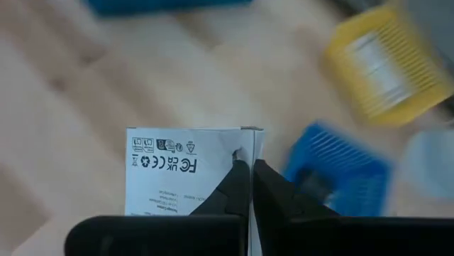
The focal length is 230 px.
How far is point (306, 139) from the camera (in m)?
0.25
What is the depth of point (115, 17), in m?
0.30
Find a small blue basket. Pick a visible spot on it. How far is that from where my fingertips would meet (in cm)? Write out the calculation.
Where the fingertips would meet: pixel (250, 168), depth ≈ 10.9 cm
Small blue basket: pixel (325, 153), depth ≈ 27.0 cm
Forward = object depth − fingertip depth = 27.0 − 10.9 = 16.1 cm
Right of the fingertips ≈ 10.4 cm
Down from the fingertips ≈ 1.0 cm
Total distance = √(forward² + right² + down²) = √(16.1² + 10.4² + 1.0²) = 19.2 cm
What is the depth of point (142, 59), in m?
0.29
